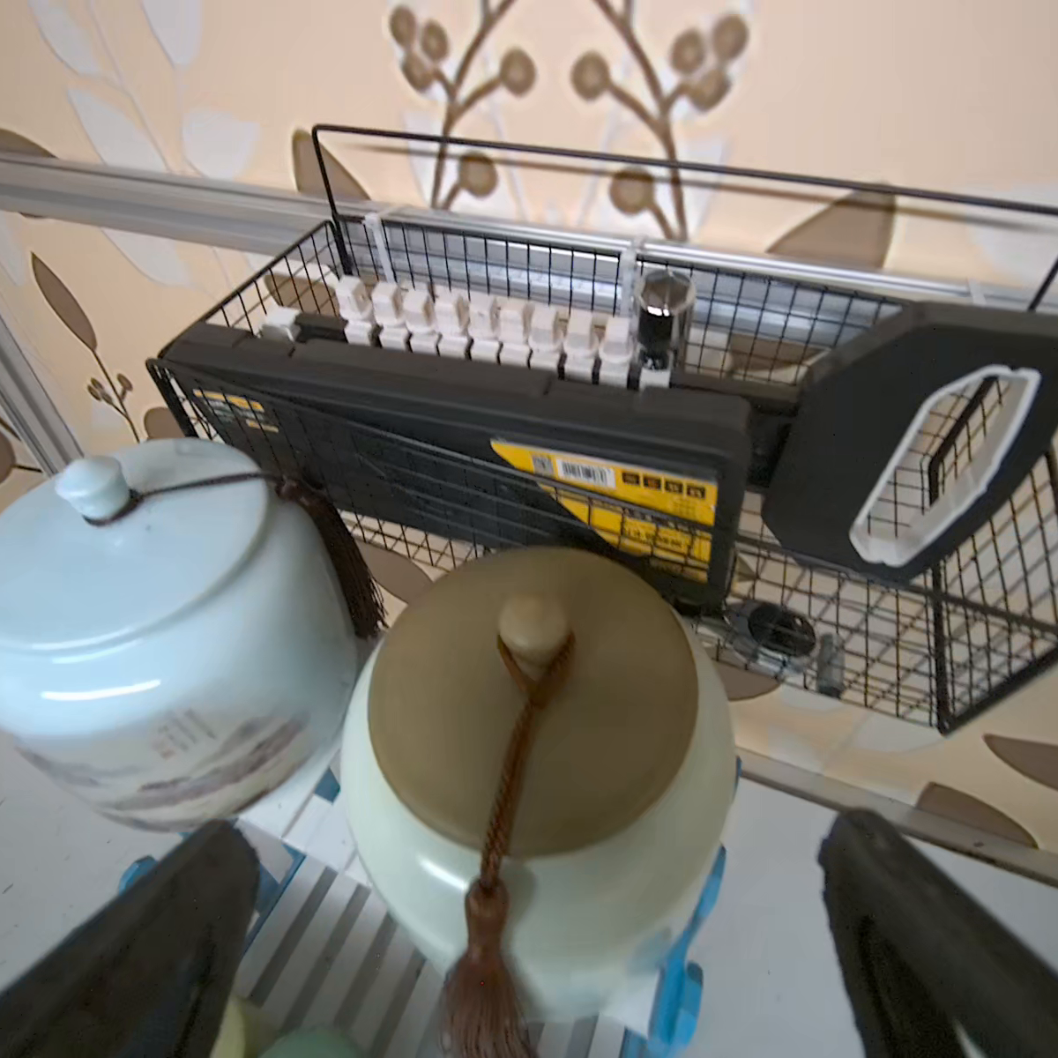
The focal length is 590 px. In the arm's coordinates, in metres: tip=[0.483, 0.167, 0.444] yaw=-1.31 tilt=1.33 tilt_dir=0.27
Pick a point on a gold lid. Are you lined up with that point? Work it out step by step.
Gold lid: pixel (611, 743)
Going straight down, the gripper lands at: (541, 1005)
Gap right in the image ≈ 0.020 m
Gap up in the image ≈ 0.047 m
Image right, in the arm's axes = (cos(yaw), sin(yaw)) = (cos(-1.31), sin(-1.31)) = (0.258, -0.966)
Image up, in the arm's axes = (-sin(yaw), cos(yaw)) = (0.966, 0.258)
Move = gap right · image right + gap up · image up = 0.020 · (0.258, -0.966) + 0.047 · (0.966, 0.258) = (0.051, -0.007) m
Goal = tip + move = (0.483, 0.167) + (0.051, -0.007) = (0.534, 0.160) m
Length of the move = √(0.051² + (-0.007)²) = 0.051 m
Lined up (within 0.02 m)? 0.051 ≥ 0.02, so no
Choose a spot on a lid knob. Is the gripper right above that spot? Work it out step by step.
Lid knob: pixel (93, 487)
Going straight down, the gripper lands at: (541, 1005)
Gap right in the image ≈ -0.146 m
Gap up in the image ≈ 0.115 m
Image right, in the arm's axes = (cos(yaw), sin(yaw)) = (cos(-1.31), sin(-1.31)) = (0.258, -0.966)
Image up, in the arm's axes = (-sin(yaw), cos(yaw)) = (0.966, 0.258)
Move = gap right · image right + gap up · image up = -0.146 · (0.258, -0.966) + 0.115 · (0.966, 0.258) = (0.073, 0.171) m
Goal = tip + move = (0.483, 0.167) + (0.073, 0.171) = (0.556, 0.338) m
Length of the move = √(0.073² + 0.171²) = 0.186 m
Lined up (within 0.02 m)? 0.186 ≥ 0.02, so no
